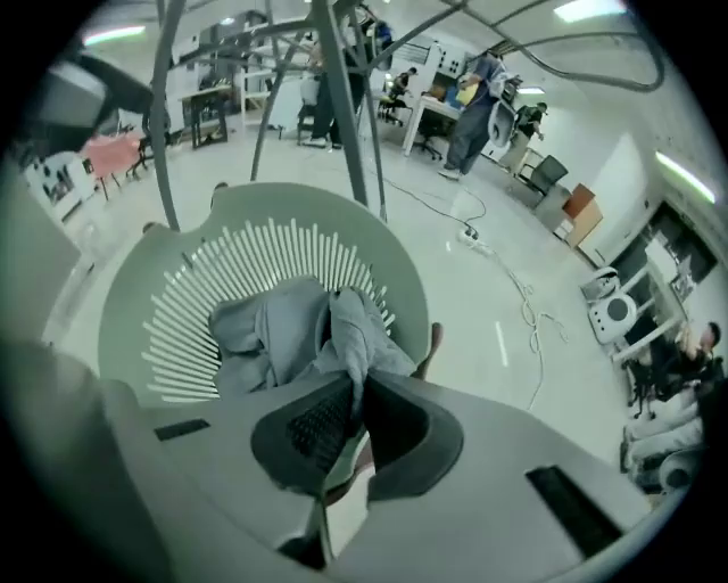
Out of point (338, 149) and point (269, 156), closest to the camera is point (269, 156).
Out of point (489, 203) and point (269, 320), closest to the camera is point (269, 320).
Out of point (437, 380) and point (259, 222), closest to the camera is point (259, 222).
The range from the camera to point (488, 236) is ninety-seven centimetres.
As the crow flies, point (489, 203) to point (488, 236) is ninety-three centimetres.
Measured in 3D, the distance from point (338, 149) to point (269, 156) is seventy-two centimetres.
